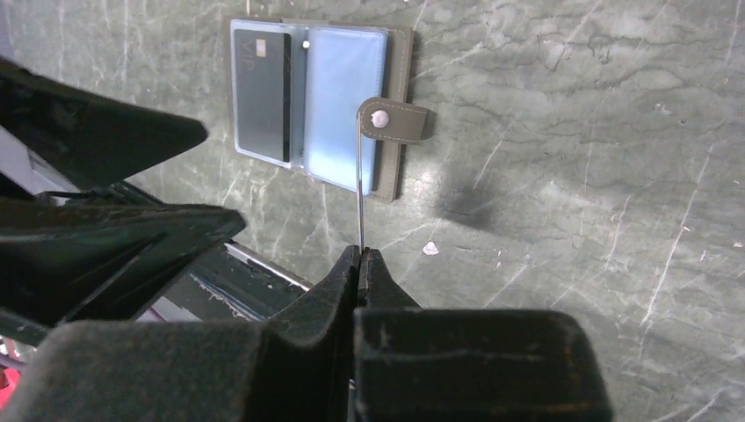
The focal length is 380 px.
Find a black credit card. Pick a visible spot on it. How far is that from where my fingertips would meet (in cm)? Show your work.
Where the fingertips would meet: pixel (364, 257), depth ≈ 14.9 cm
Black credit card: pixel (262, 48), depth ≈ 25.6 cm
Forward = object depth - fingertip depth = 25.6 - 14.9 = 10.7 cm
Right of the fingertips ≈ -7.3 cm
Down from the fingertips ≈ -12.7 cm
Total distance = sqrt(forward^2 + right^2 + down^2) = sqrt(10.7^2 + (-7.3)^2 + (-12.7)^2) = 18.1 cm
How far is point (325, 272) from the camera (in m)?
0.303
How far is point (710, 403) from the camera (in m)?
0.179
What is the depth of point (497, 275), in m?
0.222
